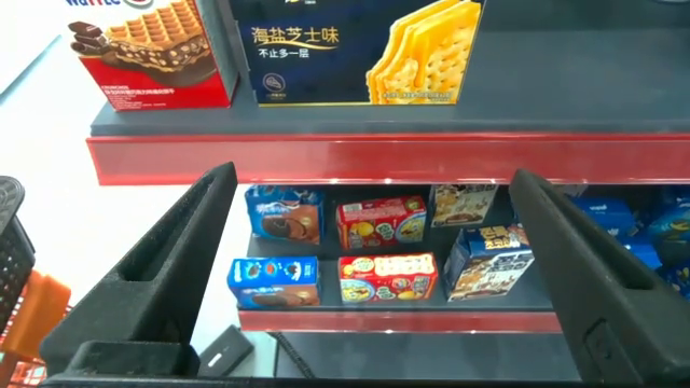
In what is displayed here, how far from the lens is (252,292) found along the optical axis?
0.528 meters

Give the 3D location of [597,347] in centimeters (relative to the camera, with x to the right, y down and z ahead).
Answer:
(6.0, 3.6, 8.3)

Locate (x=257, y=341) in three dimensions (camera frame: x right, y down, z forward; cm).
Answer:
(-25.3, 40.7, 99.7)

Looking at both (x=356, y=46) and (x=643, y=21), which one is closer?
(x=356, y=46)

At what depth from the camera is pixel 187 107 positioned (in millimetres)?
273

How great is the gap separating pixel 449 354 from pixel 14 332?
811 millimetres

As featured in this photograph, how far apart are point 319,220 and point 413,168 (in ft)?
1.184

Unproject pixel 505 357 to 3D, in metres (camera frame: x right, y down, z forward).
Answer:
(0.384, 0.385, 0.846)

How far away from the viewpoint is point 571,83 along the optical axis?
289mm

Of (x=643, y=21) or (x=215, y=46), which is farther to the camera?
(x=643, y=21)

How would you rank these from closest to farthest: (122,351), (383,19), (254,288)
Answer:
(122,351) < (383,19) < (254,288)

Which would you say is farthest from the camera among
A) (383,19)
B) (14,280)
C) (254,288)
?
(254,288)

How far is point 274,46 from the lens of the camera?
9.33 inches

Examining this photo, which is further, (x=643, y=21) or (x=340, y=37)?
(x=643, y=21)

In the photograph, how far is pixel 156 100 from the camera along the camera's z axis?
0.268 metres

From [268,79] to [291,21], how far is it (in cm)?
4.7

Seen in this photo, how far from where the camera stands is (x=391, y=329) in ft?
1.902

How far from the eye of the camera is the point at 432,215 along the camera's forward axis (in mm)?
624

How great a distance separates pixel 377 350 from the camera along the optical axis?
87.5 cm

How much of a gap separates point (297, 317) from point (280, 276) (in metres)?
0.097

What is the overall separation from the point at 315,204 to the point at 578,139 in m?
0.403

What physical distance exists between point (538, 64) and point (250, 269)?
44.2cm

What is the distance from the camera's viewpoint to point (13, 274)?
314mm
